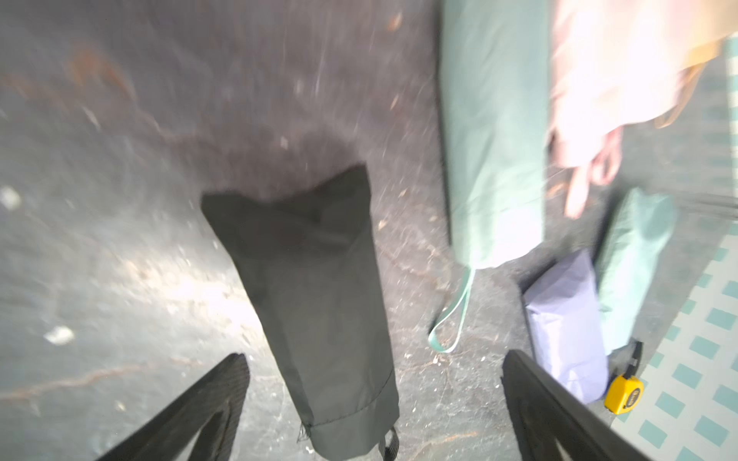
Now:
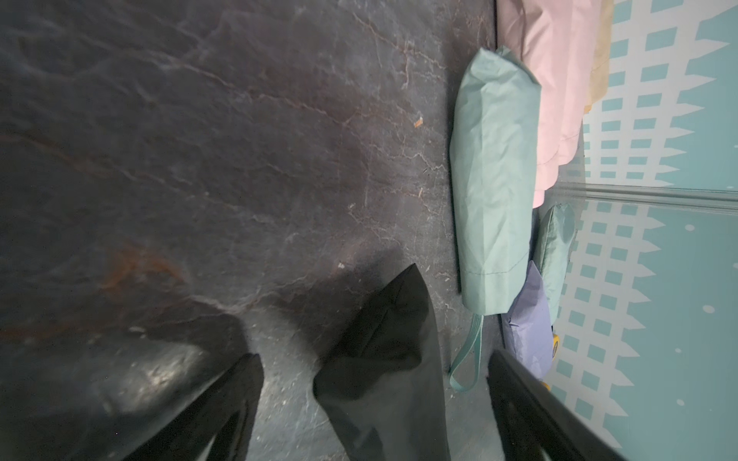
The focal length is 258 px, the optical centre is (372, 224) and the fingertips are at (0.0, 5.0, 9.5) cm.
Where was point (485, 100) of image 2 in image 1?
out of view
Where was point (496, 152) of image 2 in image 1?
[480, 53]
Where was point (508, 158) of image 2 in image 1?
[495, 62]
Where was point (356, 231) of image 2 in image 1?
[303, 114]
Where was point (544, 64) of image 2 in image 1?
out of view
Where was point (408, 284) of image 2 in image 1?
[345, 175]
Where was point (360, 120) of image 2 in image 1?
[315, 1]
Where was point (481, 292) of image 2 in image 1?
[465, 236]
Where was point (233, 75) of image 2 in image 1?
out of view
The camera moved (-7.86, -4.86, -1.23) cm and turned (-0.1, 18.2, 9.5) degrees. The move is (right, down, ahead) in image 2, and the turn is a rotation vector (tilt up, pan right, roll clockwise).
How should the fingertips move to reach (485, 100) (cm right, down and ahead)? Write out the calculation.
In image 1: out of view, so can't triangulate
Depth: about 14.8 cm
Right of the camera: about 6.5 cm
Down from the camera: about -6.6 cm
Offset = (right, down, depth) - fingertips = (6.5, -6.6, 14.8) - (0.0, 5.0, 9.5) = (6.5, -11.6, 5.3) cm
Between the fingers? no
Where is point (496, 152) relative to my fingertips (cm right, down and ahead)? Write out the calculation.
In image 1: (480, 53)
Lens distortion: small
Corrected for the turn = (480, 53) rotated by (0.1, -18.2, -9.5) degrees = (366, 55)
Shift in x = 366 - 496 = -130 px
Pixels from centre = 366 - 372 = -6 px
Depth = (focal length * move right - pixels from centre * move ahead) / shift = (258 * (-7.86) - (-6) * (-1.23)) / (-130) = (-2027.88 - 7.38) / (-130) = -2035.26 / (-130) = 15.7 cm
Right of the camera: about 7.5 cm
Down from the camera: about -4.1 cm
Offset = (right, down, depth) - fingertips = (7.5, -4.1, 15.7) - (0.0, 5.0, 9.5) = (7.5, -9.1, 6.2) cm
Between the fingers? no
